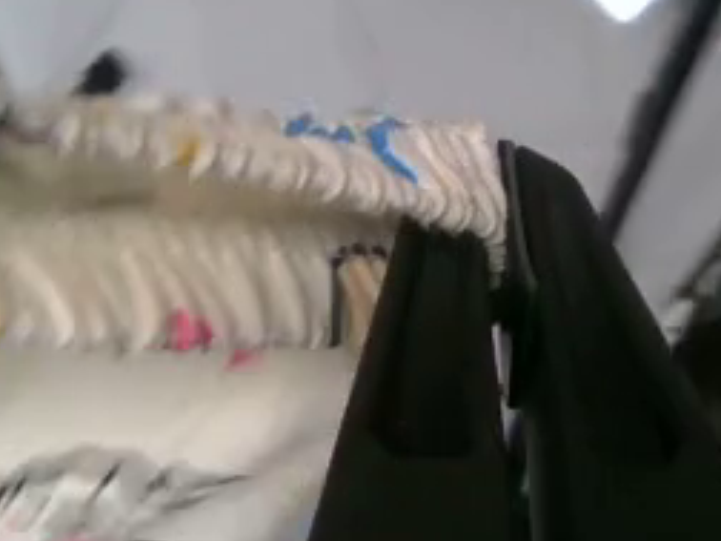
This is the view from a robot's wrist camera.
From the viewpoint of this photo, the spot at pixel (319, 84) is 1.35 m away.
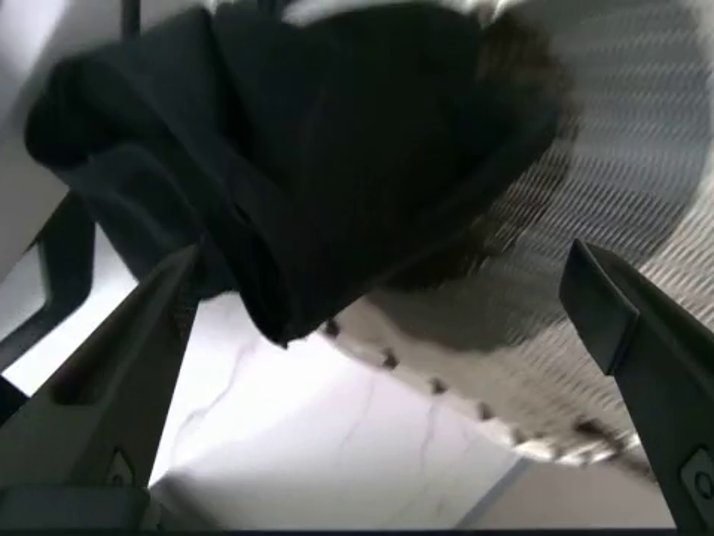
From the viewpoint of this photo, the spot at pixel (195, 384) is 0.67 m away.
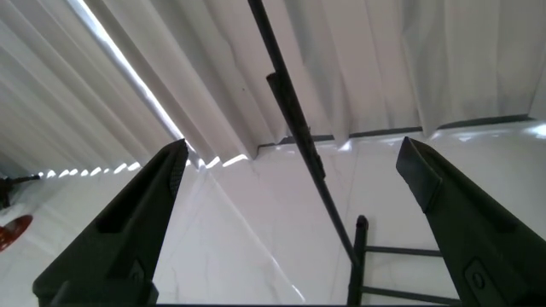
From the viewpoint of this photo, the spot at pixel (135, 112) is 1.70 m away.
